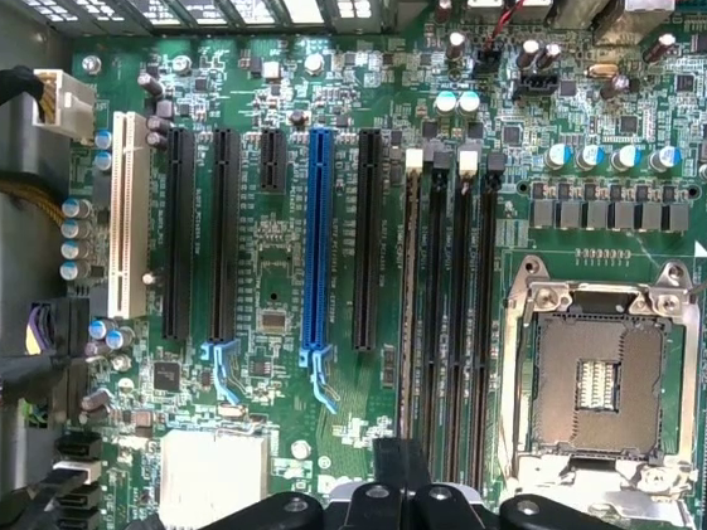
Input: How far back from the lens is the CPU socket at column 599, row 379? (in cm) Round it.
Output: 20 cm
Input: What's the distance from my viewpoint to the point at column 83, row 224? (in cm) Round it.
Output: 22 cm
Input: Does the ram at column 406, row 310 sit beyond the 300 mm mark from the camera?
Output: Nope
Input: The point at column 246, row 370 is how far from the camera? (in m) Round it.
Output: 0.22 m
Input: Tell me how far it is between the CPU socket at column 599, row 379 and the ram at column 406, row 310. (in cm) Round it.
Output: 8 cm
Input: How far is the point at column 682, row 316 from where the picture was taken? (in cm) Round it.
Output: 20 cm
